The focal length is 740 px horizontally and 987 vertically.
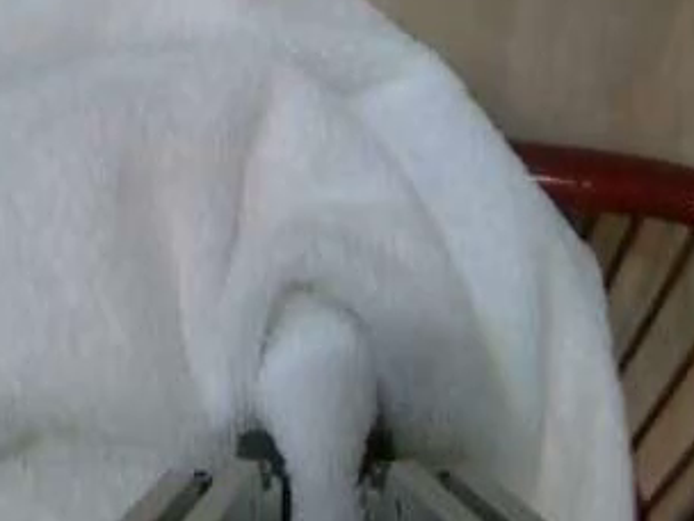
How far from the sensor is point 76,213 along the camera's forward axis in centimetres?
18.9

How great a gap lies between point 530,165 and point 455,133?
0.046m

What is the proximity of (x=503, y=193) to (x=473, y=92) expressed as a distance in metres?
0.039

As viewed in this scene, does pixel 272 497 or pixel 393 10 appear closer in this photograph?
pixel 272 497

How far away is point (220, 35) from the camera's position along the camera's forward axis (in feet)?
0.662

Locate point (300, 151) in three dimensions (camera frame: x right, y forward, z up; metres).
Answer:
(-0.013, 0.194, 0.022)

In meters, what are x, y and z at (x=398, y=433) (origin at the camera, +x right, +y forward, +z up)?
(0.013, 0.195, -0.033)

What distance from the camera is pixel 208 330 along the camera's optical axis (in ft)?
0.642

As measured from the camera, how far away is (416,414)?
19.4cm

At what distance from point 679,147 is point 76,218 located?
7.39 inches

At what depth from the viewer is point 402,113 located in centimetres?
20.7

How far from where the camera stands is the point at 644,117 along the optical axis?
0.240 meters

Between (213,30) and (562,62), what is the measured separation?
10.6 cm

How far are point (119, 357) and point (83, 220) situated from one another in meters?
0.029

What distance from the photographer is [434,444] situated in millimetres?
196

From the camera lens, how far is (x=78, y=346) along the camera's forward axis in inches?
7.39

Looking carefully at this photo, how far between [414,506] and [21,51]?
143 mm

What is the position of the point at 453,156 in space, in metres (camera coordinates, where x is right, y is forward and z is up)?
(0.028, 0.205, 0.022)

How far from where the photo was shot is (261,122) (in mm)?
200
